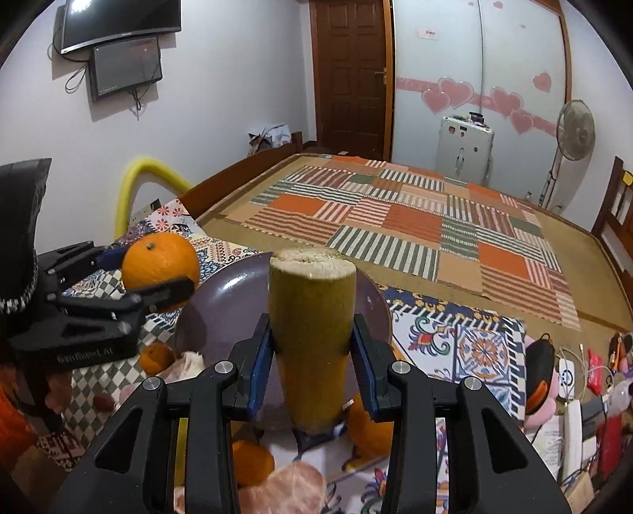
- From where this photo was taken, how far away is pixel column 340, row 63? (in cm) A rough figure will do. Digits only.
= 188
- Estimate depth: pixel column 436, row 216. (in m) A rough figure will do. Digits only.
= 0.71
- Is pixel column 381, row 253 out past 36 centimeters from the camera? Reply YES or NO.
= YES
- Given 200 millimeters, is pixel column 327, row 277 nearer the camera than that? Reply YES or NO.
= YES
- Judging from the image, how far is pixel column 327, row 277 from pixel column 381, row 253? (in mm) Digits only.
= 531
